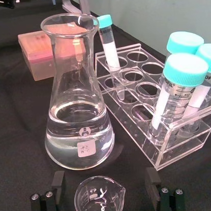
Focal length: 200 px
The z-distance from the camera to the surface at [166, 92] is 18.6 cm.
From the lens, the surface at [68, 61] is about 15.6 cm away.
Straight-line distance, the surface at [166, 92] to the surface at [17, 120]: 20.8 cm.
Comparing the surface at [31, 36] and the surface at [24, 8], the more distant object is the surface at [24, 8].
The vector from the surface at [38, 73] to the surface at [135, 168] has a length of 22.8 cm.
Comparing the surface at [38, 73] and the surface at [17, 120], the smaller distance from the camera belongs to the surface at [17, 120].
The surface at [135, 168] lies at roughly 23.3 cm from the camera.
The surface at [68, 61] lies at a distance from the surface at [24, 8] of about 60.3 cm.
